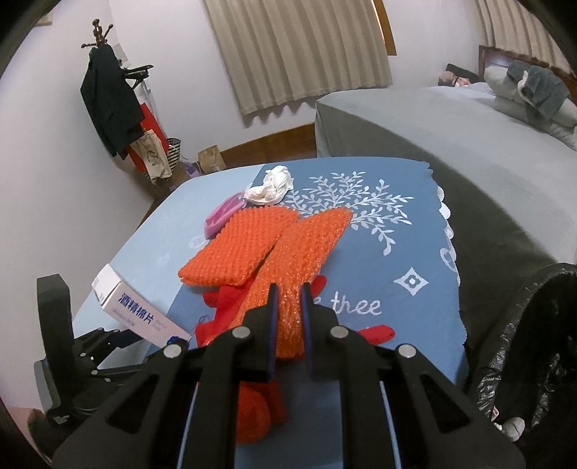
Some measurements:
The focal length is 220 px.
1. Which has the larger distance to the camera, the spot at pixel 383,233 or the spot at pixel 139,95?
The spot at pixel 139,95
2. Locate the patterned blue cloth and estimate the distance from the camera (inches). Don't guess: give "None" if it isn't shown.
396,252, 8.4 in
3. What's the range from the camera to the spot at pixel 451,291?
6.5 in
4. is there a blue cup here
Nope
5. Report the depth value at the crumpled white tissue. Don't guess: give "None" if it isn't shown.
12.7 in
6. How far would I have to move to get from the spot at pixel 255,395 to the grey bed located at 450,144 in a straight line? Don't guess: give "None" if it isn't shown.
27.5 in
